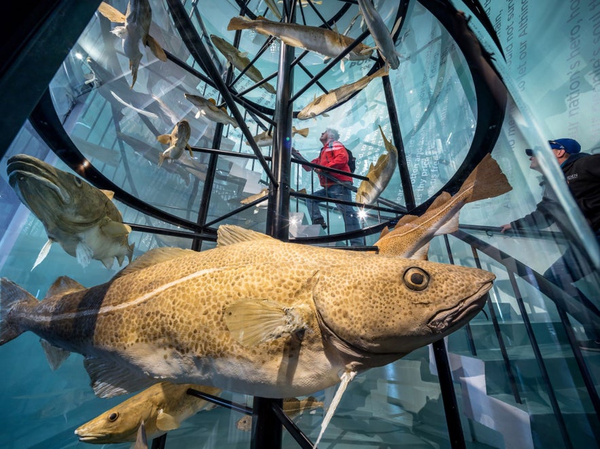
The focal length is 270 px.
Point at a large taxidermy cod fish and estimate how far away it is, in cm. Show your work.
Pixel: (70, 211)
Edge pixels: (9, 160), (130, 259)
Apparent size = sqrt((130 - 9)^2 + (259 - 160)^2) = 156 px
Actual size: about 56.9 cm
Depth = focal length * actual size / apparent size = 270 * 56.9 / 156 = 98.5 cm
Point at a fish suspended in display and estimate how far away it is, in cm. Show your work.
Pixel: (303, 37)
Edge pixels: (231, 20), (371, 52)
Apparent size = sqrt((371 - 231)^2 + (52 - 20)^2) = 144 px
Actual size: about 86.4 cm
Depth = focal length * actual size / apparent size = 270 * 86.4 / 144 = 162.0 cm
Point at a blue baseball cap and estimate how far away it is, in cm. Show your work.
Pixel: (560, 145)
Edge pixels: (525, 150), (580, 145)
Apparent size = sqrt((580 - 525)^2 + (150 - 145)^2) = 55 px
Actual size: about 24.7 cm
Depth = focal length * actual size / apparent size = 270 * 24.7 / 55 = 121.3 cm
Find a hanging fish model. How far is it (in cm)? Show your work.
Pixel: (147, 411)
Edge pixels: (79, 436), (219, 390)
Apparent size = sqrt((219 - 79)^2 + (436 - 390)^2) = 147 px
Actual size: about 63.4 cm
Depth = focal length * actual size / apparent size = 270 * 63.4 / 147 = 116.4 cm
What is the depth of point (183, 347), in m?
0.749
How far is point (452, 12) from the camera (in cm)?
122.6
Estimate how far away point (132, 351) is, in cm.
79.5
